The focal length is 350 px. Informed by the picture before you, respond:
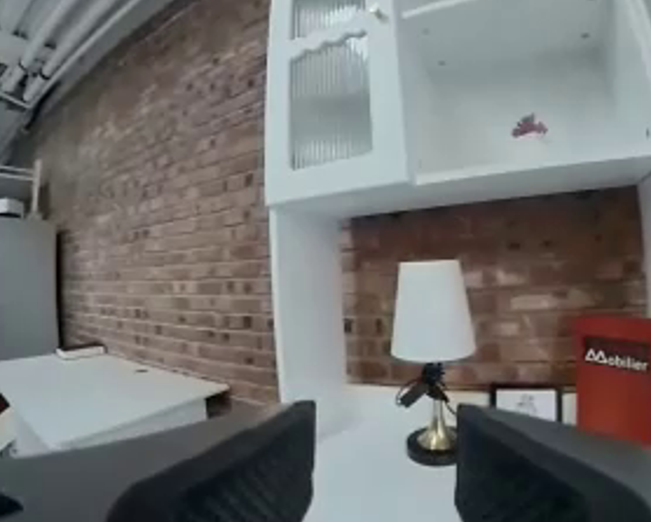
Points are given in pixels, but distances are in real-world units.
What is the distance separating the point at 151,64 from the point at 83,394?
1.560m

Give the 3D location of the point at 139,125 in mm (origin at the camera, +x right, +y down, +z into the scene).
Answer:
(-955, -661, 1648)

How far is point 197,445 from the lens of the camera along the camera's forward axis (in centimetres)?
7.2

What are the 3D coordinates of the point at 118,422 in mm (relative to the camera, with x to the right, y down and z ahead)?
(-593, 457, 920)

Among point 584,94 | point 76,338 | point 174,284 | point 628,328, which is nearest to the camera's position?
point 628,328

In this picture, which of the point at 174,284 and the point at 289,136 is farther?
the point at 174,284

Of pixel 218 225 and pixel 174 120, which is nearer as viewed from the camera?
pixel 218 225

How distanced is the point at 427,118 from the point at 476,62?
213mm

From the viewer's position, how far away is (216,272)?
4.232ft

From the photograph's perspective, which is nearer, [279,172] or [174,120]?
[279,172]

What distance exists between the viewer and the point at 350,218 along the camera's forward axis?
3.208 ft

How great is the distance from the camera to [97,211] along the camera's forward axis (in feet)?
6.180

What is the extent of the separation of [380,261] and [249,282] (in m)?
0.488

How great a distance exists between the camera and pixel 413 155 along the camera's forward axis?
562 millimetres

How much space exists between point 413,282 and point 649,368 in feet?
1.462

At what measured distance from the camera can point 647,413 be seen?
17.01 inches

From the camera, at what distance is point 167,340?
4.823 ft

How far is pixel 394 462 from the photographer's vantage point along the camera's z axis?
63.3 centimetres

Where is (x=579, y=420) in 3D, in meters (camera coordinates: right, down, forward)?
(0.491, 0.332, 0.566)

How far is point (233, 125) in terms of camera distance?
4.110 feet

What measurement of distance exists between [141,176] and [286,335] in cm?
131.4

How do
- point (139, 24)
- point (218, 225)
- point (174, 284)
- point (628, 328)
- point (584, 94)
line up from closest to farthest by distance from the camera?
point (628, 328) → point (584, 94) → point (218, 225) → point (174, 284) → point (139, 24)

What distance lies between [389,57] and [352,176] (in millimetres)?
223
